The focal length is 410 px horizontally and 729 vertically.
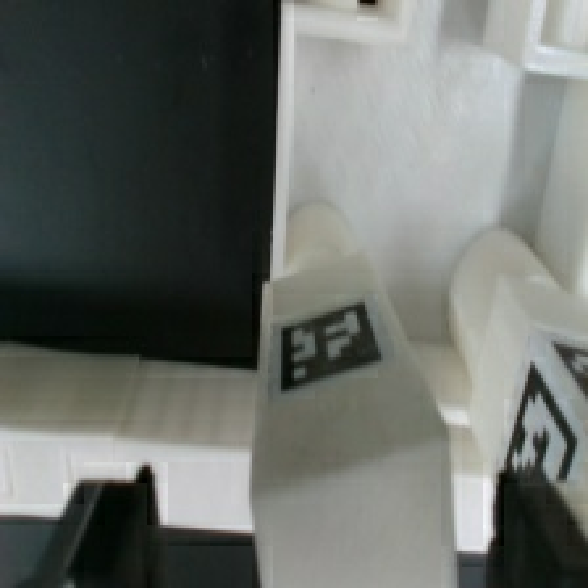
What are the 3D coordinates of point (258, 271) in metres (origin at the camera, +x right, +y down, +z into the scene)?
(-0.015, -0.004, 0.156)

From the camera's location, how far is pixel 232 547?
187 mm

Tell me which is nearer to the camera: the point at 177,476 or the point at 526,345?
the point at 526,345

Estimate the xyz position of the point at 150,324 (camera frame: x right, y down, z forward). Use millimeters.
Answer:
(-56, 8, 159)

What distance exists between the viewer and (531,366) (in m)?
0.11

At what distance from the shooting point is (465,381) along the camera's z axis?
15.0cm

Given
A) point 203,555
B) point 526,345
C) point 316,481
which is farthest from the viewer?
point 203,555

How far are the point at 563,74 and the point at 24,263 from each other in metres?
0.19

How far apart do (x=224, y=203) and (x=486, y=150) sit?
0.309 ft

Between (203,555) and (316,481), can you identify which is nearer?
(316,481)

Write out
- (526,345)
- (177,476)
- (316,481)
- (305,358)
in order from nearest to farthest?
1. (316,481)
2. (305,358)
3. (526,345)
4. (177,476)

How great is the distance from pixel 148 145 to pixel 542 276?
0.438 feet

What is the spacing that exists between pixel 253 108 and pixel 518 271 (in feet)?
0.30

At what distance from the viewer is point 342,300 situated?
0.332 ft

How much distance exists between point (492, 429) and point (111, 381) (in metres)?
0.13

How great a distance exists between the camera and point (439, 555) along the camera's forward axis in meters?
0.07

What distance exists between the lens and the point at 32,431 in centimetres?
13.4

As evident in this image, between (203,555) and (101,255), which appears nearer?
(101,255)

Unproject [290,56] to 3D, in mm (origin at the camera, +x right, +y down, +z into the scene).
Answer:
(-2, -36, 113)

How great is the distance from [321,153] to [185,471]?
0.08 meters

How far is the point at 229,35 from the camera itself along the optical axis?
5.35 inches

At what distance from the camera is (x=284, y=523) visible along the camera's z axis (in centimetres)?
6.3

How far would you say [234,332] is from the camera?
0.531 feet
